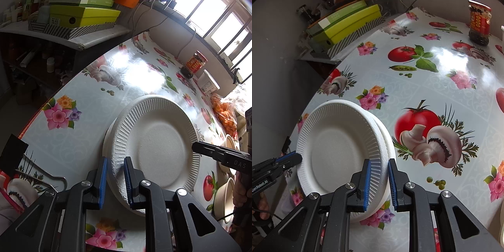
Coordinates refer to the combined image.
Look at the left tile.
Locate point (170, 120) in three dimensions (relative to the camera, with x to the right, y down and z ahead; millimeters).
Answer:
(73, -9, 187)

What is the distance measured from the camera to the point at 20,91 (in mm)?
569

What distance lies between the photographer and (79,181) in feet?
0.396

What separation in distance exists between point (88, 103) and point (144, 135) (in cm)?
9.6

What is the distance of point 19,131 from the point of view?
57.5 centimetres

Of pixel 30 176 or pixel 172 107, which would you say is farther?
pixel 172 107

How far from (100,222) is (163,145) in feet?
0.442

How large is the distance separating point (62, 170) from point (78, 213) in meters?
0.086

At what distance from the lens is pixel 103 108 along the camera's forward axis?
0.182m

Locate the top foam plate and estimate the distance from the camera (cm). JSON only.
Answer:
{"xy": [161, 149], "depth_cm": 16.4}

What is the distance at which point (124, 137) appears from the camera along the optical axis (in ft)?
0.452

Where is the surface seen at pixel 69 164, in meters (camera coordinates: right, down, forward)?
(-0.067, 0.045, 0.124)

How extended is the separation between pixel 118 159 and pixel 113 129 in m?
0.034

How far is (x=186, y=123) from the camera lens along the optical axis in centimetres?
19.2

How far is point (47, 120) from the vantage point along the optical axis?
13.4 centimetres

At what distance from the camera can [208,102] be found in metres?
0.467

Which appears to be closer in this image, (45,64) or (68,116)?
(68,116)

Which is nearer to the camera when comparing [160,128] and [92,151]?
[92,151]
